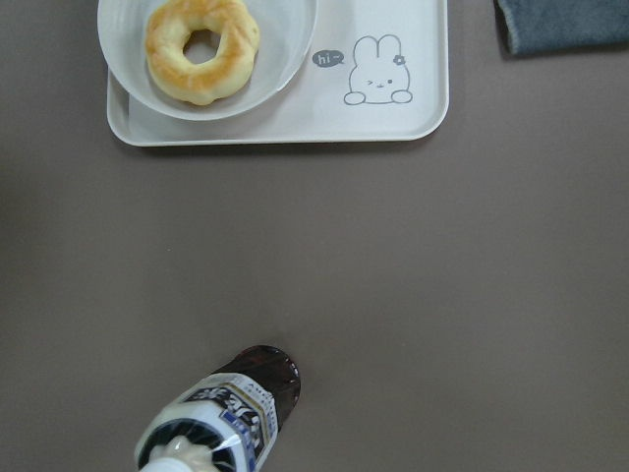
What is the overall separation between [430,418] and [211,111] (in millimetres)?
328

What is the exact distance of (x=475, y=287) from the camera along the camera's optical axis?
0.385 meters

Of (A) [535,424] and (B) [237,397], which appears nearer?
(B) [237,397]

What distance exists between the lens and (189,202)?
1.371ft

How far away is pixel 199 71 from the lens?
0.390m

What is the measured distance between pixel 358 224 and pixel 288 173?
78 mm

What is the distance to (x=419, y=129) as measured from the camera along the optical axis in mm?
397

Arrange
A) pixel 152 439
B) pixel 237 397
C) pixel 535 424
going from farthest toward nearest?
pixel 535 424, pixel 237 397, pixel 152 439

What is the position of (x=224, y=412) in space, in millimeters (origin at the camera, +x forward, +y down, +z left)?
(235, 92, 47)

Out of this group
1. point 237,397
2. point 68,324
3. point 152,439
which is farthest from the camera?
point 68,324

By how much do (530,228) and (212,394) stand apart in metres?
0.288

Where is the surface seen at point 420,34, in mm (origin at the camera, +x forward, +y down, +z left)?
(403, -177, -93)

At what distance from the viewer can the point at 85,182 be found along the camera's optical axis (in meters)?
0.431

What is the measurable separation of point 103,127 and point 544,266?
1.370 ft

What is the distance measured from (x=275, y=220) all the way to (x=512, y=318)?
8.60 inches

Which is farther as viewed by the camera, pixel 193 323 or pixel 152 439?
pixel 193 323

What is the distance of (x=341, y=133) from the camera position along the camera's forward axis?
405 millimetres

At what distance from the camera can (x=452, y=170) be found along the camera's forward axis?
0.394 m

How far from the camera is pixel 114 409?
412 mm

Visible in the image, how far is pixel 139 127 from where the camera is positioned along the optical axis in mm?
426

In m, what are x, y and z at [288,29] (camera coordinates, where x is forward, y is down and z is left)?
(0.413, -0.187, 0.025)

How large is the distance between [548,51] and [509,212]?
14.5 centimetres
